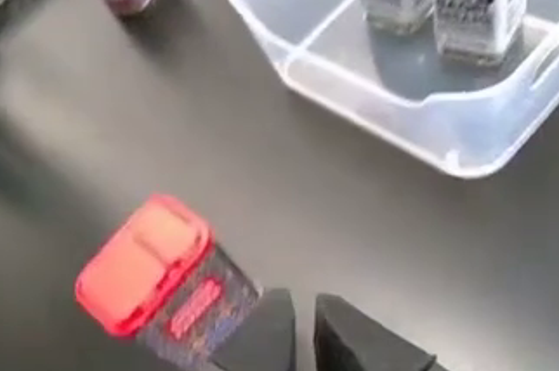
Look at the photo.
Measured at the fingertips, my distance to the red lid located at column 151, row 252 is 171 mm.
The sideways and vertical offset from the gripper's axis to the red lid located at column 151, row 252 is 58 mm to the left and 54 mm down.
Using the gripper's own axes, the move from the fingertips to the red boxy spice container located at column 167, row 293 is 49 mm to the left, 67 mm down and 135 mm forward.
